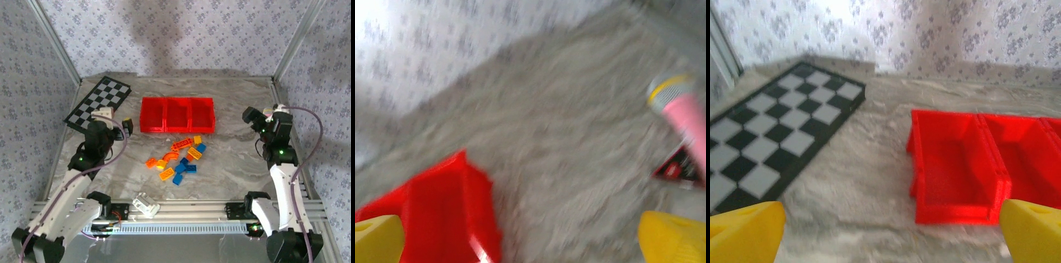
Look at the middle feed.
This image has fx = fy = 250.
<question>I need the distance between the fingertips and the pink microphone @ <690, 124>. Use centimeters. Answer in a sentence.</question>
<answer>The distance separating the pink microphone @ <690, 124> from the fingertips is 28.2 centimetres.</answer>
